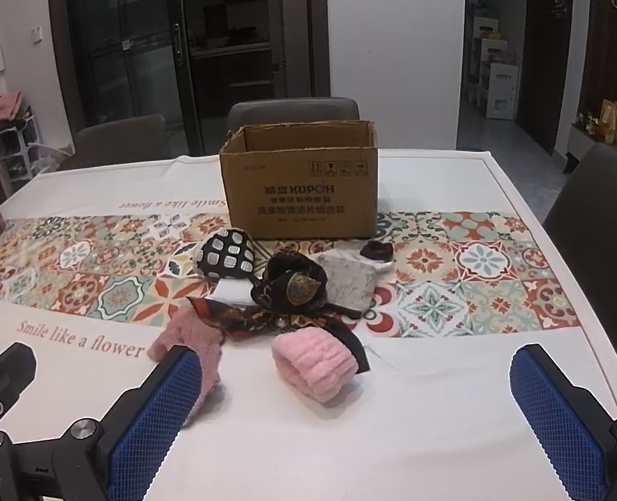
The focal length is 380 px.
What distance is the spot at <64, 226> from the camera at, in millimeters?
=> About 736 mm from the camera.
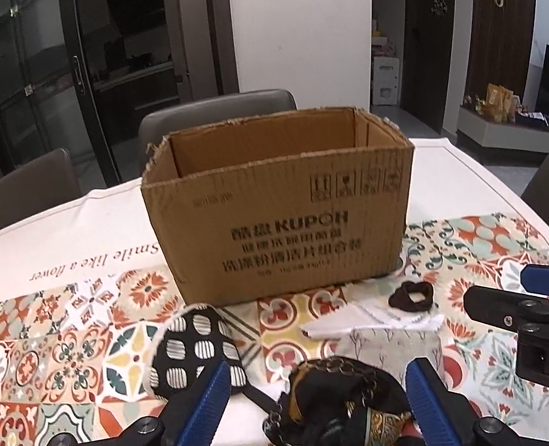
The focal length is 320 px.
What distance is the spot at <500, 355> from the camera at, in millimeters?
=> About 230 mm from the camera.
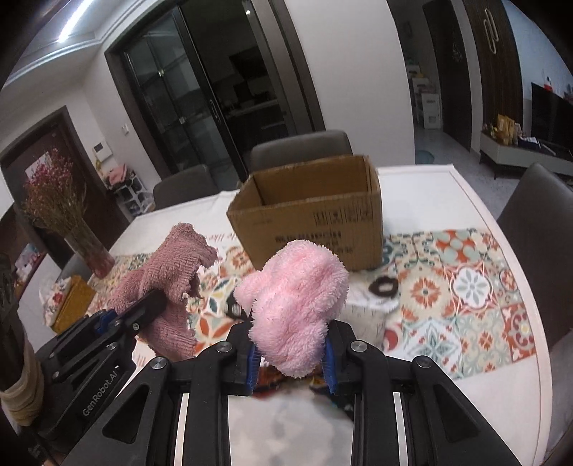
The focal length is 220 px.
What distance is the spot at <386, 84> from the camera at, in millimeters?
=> About 964 mm from the camera.
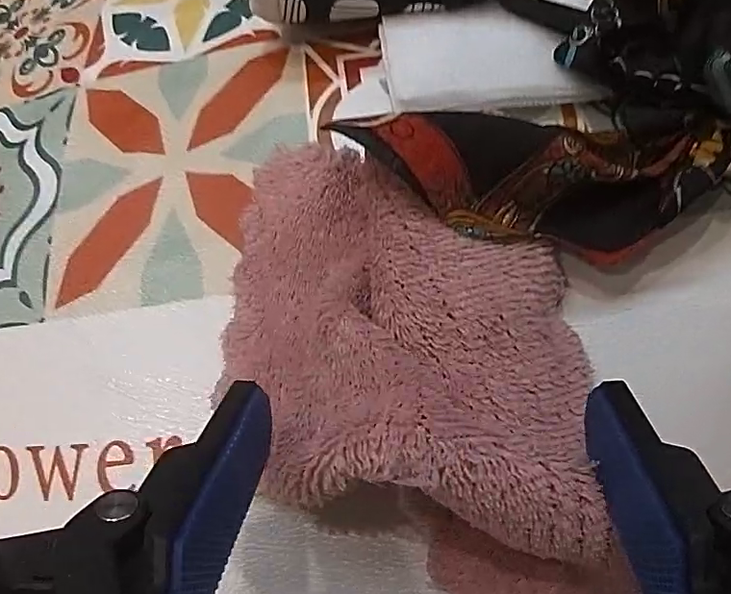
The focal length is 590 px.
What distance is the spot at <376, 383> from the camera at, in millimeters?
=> About 119 mm from the camera.
